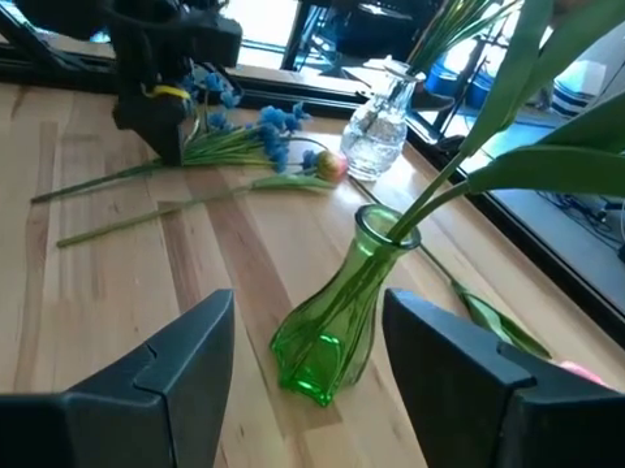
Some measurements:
**gap between jaw tips and the green vase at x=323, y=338?**
15.4cm

**remaining TCP advance to the broad leaf at x=569, y=169?**
3.6cm

**Does the end effector need a leftward or rightward shift to align with the broad leaf at x=569, y=169?**
right

**Does the hand have to go higher or lower in its camera image to point at the broad leaf at x=569, y=169?**
up

